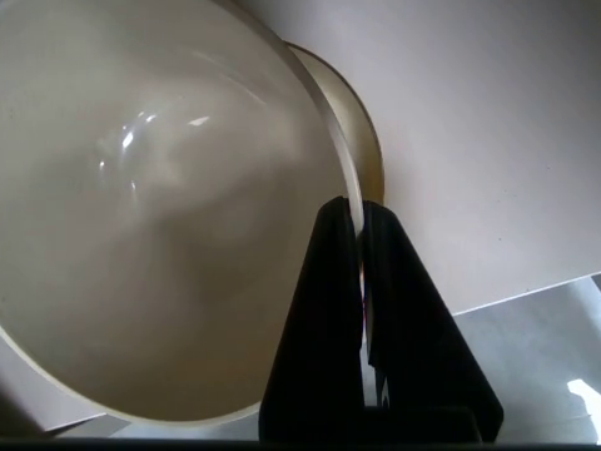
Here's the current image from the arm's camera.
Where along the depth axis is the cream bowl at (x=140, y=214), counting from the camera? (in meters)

Around 0.194 meters.

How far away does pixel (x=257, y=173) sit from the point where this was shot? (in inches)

That's 7.2 inches.

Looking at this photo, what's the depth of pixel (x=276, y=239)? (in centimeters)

18.4 centimeters, roughly.

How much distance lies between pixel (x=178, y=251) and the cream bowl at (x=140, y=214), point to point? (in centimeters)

It comes to 2.4 centimeters.

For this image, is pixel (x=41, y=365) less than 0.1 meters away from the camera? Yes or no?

No.

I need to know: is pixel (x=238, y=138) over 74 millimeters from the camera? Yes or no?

Yes.

